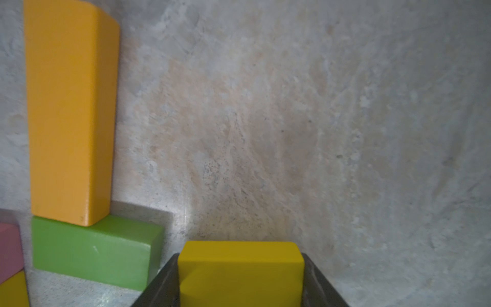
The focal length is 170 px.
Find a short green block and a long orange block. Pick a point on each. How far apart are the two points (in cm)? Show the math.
Short green block: pixel (93, 253), depth ≈ 8.8 cm
Long orange block: pixel (70, 111), depth ≈ 7.6 cm
Gap in the image plane ≈ 6.4 cm
Depth gap = 8.8 - 7.6 = 1.2 cm
Distance = √(gap in the image plane² + depth gap²) = √(6.4² + 1.2²) = 6.5 cm
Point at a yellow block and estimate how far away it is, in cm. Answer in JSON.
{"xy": [240, 274], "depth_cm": 7.7}
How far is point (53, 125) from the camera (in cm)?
7.7
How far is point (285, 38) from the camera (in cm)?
8.1
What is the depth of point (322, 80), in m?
0.084
